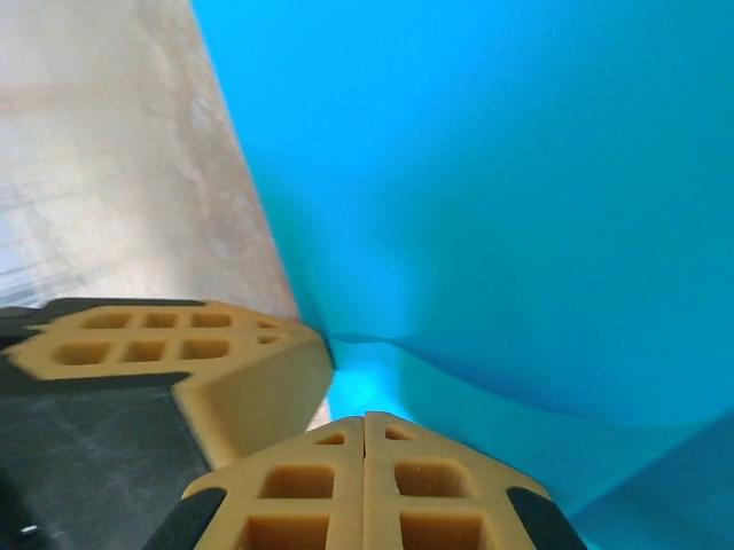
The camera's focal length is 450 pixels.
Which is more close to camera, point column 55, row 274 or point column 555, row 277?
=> Point column 555, row 277.
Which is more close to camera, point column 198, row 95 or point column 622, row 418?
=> Point column 622, row 418.
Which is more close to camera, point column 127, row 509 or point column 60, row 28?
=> Point column 127, row 509.
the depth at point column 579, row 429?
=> Roughly 2.8 inches.
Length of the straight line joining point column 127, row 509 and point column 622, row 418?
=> Roughly 3.4 inches.
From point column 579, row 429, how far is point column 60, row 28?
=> Roughly 8.4 inches.
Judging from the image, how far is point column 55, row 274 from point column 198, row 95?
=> Roughly 13.3 inches.
